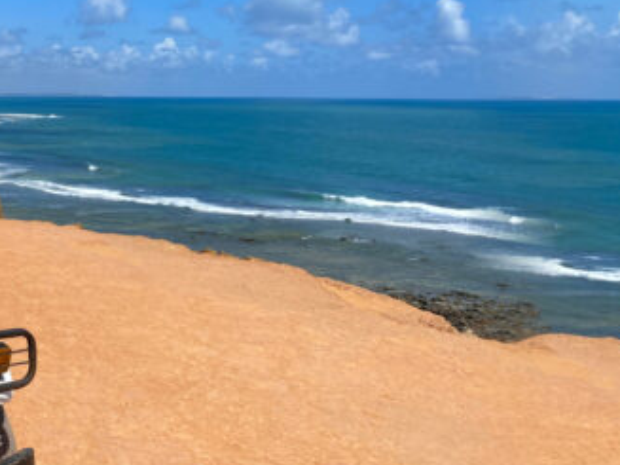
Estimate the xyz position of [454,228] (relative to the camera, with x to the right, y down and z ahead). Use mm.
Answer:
(4748, -120, 35998)

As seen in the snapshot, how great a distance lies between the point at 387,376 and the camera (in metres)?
12.2

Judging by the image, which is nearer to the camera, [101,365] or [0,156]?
[101,365]

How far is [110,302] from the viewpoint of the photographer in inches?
540

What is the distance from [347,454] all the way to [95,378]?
2.83 m

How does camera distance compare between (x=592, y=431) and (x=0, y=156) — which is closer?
(x=592, y=431)

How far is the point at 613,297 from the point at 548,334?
21.5ft

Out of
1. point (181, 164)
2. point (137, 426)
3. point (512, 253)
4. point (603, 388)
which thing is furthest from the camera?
point (181, 164)

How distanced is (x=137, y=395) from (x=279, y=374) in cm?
174

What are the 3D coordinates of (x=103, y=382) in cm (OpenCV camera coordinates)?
(-203, 147, 1076)

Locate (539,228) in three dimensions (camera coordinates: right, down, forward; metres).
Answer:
(7.83, -0.12, 37.26)

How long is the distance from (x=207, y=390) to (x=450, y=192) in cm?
3867

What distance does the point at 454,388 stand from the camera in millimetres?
12202

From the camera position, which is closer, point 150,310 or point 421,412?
point 421,412

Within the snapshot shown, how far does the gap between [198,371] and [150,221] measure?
25046 mm

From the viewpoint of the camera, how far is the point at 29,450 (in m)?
6.18

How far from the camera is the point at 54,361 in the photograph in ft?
36.6

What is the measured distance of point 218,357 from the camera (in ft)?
39.1

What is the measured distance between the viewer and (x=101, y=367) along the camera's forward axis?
1121 centimetres

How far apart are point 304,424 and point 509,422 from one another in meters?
2.40

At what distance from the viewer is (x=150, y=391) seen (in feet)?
35.0

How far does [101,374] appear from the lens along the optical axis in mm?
10980

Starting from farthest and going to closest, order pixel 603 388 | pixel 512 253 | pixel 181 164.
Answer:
pixel 181 164
pixel 512 253
pixel 603 388
